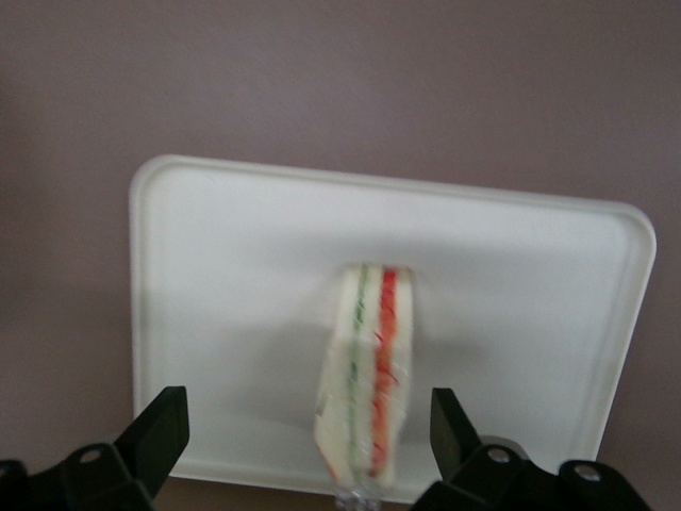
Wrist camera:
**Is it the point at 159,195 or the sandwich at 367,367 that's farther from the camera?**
point at 159,195

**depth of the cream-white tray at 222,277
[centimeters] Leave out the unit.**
31.9

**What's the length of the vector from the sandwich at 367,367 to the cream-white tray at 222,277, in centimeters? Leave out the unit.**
13.4

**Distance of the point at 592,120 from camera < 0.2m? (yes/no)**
No

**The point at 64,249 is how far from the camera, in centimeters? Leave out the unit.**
32.0

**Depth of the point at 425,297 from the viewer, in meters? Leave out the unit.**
0.316

